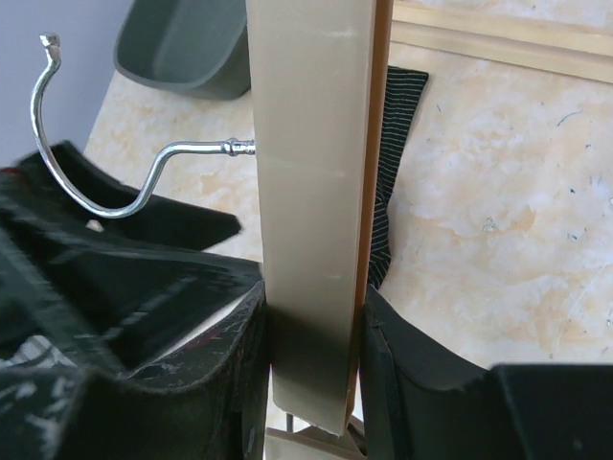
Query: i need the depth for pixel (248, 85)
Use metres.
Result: Approximately 0.499 meters
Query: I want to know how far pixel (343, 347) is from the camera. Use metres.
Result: Approximately 0.115 meters
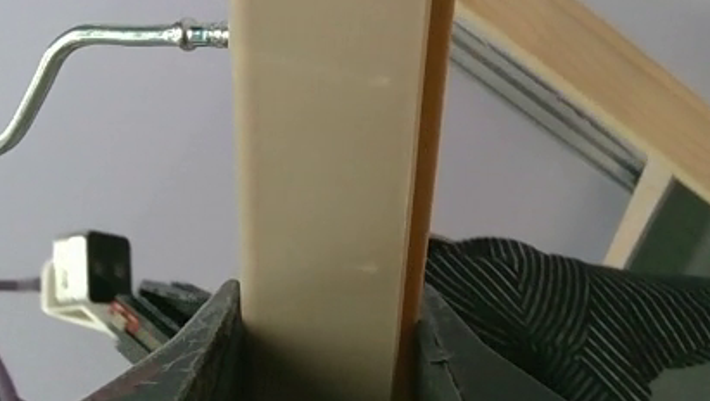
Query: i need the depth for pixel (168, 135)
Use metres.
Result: Approximately 0.729 meters
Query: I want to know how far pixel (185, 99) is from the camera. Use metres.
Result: Approximately 0.735 meters
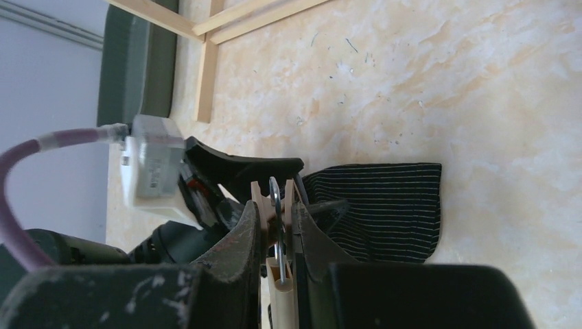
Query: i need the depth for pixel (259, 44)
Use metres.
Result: Approximately 0.416 meters
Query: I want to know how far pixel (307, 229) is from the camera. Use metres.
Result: Approximately 0.105 meters
